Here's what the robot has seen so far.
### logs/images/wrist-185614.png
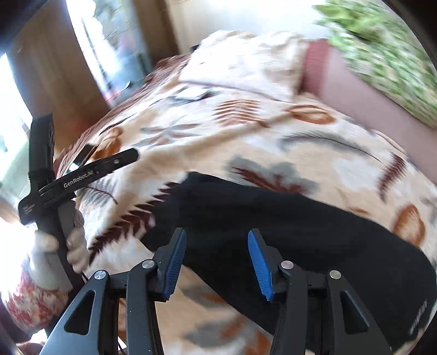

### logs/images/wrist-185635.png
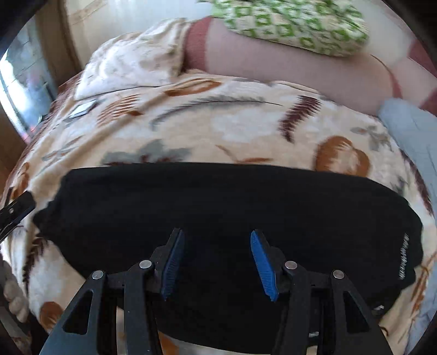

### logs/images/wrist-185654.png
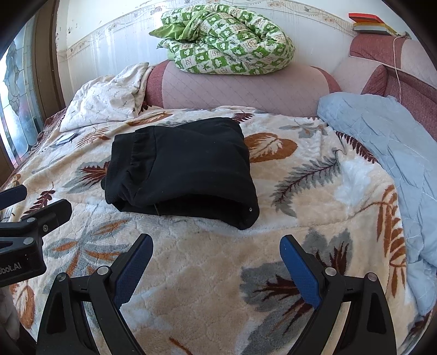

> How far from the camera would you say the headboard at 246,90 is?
It's roughly 49.5 cm from the lens.
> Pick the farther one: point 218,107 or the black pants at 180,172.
Point 218,107 is more distant.
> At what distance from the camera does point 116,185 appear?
Looks like 17.6 cm.
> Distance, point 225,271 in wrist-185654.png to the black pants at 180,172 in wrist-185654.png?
I get 10.6 cm.
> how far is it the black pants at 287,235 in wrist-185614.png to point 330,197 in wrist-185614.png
It comes to 11.5 cm.
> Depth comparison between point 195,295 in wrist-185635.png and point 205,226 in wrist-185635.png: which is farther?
Point 205,226 in wrist-185635.png is the farther one.
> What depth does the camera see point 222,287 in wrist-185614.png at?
It's roughly 17.6 cm from the lens.
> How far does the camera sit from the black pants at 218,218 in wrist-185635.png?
14.0 cm from the camera.
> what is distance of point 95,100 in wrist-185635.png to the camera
Looks like 36.3 cm.
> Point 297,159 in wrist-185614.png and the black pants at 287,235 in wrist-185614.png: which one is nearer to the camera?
The black pants at 287,235 in wrist-185614.png is the nearer one.
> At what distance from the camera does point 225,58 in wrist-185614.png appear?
Around 41.7 cm.
